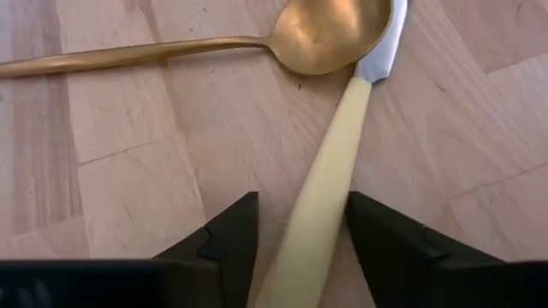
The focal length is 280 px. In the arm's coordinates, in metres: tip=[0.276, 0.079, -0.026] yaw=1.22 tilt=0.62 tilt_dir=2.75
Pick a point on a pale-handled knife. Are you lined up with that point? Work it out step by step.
Pale-handled knife: at (330, 162)
Spot straight below the gripper: (302, 202)
Offset right in the picture ≈ 0.007 m
Offset up in the picture ≈ 0.011 m
Picture right, in the arm's axes = (cos(yaw), sin(yaw)) = (cos(1.22), sin(1.22)) = (0.344, 0.939)
Picture up, in the arm's axes = (-sin(yaw), cos(yaw)) = (-0.939, 0.344)
Move = offset right × picture right + offset up × picture up = 0.007 × (0.344, 0.939) + 0.011 × (-0.939, 0.344) = (-0.008, 0.010) m
New position = tip + move = (0.276, 0.079) + (-0.008, 0.010) = (0.268, 0.089) m
Length of the move = √((-0.008)² + 0.010²) = 0.013 m
Lined up (within 0.02 m)? 0.013 < 0.02, so yes
